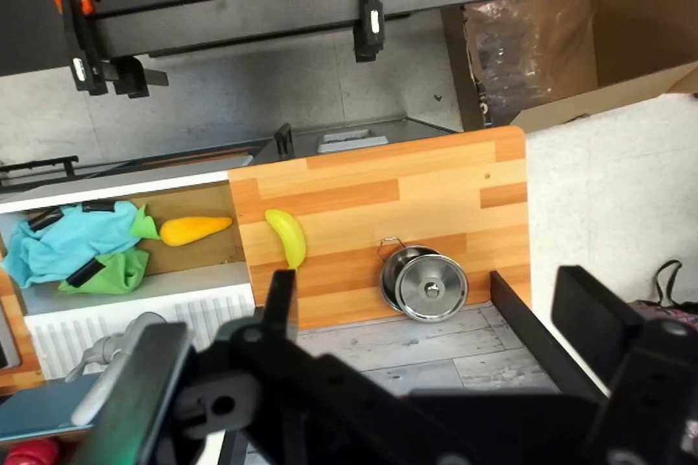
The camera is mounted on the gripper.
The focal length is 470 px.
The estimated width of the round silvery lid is 9.3 cm.
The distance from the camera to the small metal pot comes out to 64.6 cm.
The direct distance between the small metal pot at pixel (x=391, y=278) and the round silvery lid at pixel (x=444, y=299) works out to 7.5 cm.
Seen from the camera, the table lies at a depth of 63.1 cm.
